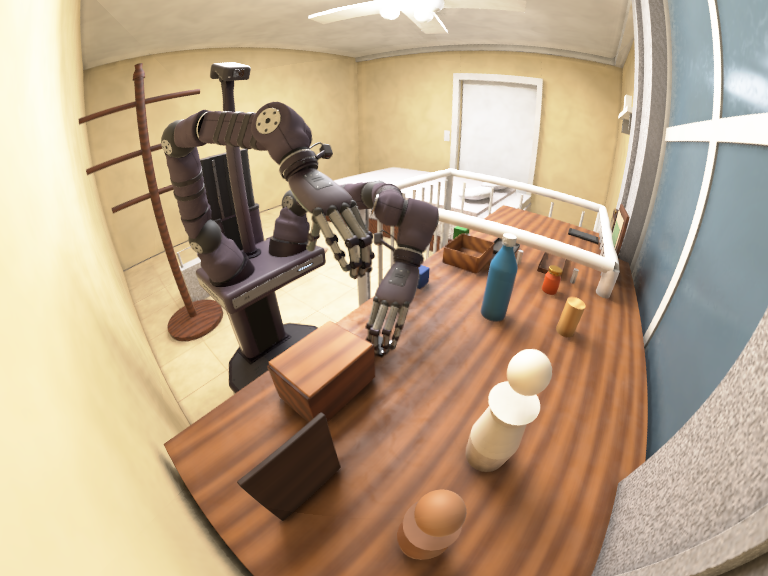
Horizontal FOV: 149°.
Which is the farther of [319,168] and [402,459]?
[319,168]

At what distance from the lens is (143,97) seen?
1098mm

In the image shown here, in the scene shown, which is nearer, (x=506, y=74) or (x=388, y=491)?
(x=388, y=491)

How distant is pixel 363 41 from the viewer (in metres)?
3.443

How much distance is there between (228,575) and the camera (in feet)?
0.670

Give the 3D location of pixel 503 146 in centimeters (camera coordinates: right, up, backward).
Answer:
(187.2, 221.7, -397.1)

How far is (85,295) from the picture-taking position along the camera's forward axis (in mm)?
417

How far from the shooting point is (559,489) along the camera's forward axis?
13.06 inches

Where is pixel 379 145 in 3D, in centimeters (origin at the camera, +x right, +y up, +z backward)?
(-8.8, 278.5, -527.8)

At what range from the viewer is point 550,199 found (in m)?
3.818

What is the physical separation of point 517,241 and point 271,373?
848 millimetres

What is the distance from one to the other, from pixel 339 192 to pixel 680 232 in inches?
37.42

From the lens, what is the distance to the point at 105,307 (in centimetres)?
61.8

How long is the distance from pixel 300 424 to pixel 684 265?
97.7cm

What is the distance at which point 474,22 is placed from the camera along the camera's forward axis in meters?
2.365

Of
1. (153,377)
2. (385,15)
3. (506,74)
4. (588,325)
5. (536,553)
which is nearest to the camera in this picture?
(536,553)

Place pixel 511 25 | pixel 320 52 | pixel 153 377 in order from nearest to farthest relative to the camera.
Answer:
pixel 153 377, pixel 511 25, pixel 320 52

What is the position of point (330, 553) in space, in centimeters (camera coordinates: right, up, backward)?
(-7.2, -35.8, -27.7)

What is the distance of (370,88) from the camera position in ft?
15.604

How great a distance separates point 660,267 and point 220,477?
1.285 meters

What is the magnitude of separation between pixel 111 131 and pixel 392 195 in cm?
396.5

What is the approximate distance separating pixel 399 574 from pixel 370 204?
3.005 feet

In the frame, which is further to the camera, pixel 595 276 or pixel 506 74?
pixel 506 74
